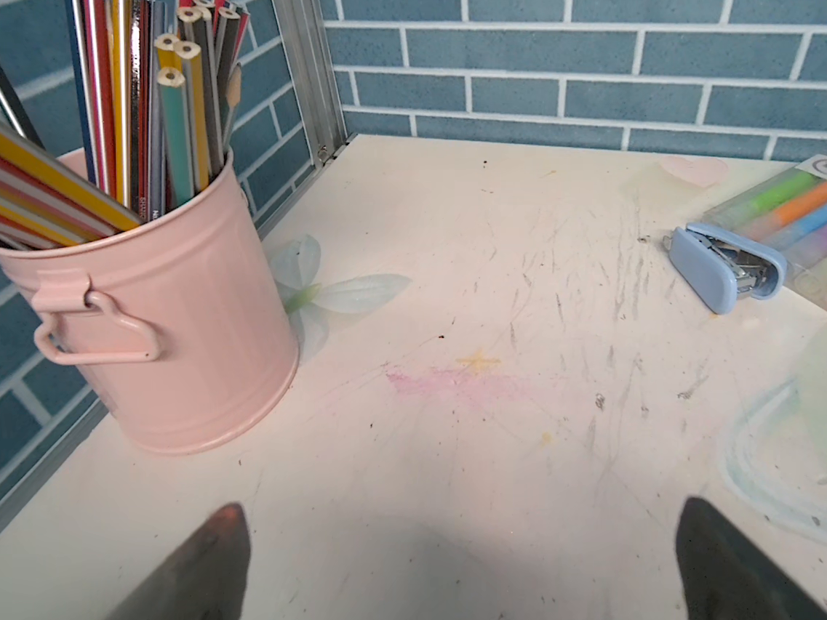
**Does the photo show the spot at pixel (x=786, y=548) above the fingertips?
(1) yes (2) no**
2

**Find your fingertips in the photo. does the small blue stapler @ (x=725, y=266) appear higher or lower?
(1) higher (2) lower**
1

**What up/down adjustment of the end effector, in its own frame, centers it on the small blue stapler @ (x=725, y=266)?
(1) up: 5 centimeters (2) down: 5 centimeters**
2

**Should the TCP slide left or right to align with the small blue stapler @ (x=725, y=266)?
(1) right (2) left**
1

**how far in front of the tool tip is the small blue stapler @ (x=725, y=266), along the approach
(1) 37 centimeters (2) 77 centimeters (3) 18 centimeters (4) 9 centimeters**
3

